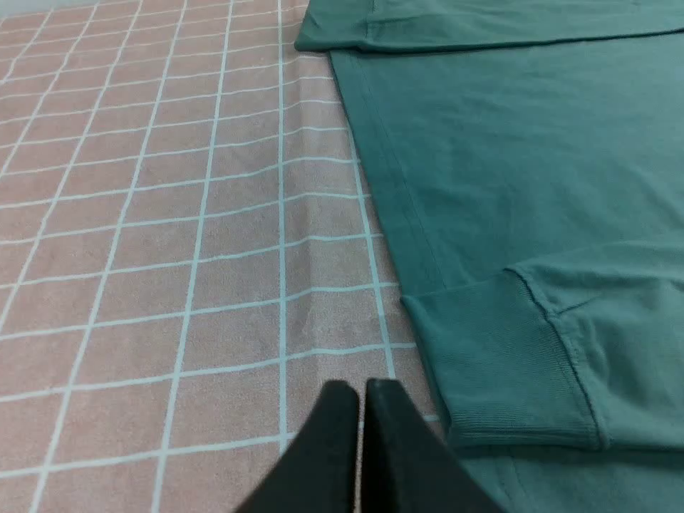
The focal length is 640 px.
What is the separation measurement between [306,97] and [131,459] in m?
0.295

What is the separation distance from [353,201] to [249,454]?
0.164 meters

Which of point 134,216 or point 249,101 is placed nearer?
point 134,216

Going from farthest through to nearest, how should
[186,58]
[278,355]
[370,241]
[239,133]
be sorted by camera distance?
1. [186,58]
2. [239,133]
3. [370,241]
4. [278,355]

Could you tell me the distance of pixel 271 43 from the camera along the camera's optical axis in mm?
550

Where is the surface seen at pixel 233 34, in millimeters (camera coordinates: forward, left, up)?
(572, 96, 196)

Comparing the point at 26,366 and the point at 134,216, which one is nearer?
the point at 26,366

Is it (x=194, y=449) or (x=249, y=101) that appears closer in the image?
(x=194, y=449)

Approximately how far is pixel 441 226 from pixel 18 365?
0.710 ft

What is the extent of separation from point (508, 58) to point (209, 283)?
0.288 metres

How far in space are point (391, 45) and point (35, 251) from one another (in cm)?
30.4

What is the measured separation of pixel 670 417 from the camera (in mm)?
241

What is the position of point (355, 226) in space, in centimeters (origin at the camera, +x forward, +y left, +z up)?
(34.9, -0.7, 1.6)

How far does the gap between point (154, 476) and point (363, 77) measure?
0.331 meters

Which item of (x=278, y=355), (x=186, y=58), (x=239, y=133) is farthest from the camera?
(x=186, y=58)

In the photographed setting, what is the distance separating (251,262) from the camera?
337 mm

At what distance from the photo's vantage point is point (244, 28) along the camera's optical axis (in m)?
0.581

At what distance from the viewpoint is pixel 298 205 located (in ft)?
1.211

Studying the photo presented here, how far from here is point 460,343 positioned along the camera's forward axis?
0.909 feet

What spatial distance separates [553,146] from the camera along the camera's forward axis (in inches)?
15.24

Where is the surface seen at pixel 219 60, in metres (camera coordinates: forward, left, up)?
(0.533, 0.101, 0.161)

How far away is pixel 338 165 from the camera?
395mm

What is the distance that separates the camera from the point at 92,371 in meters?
0.291
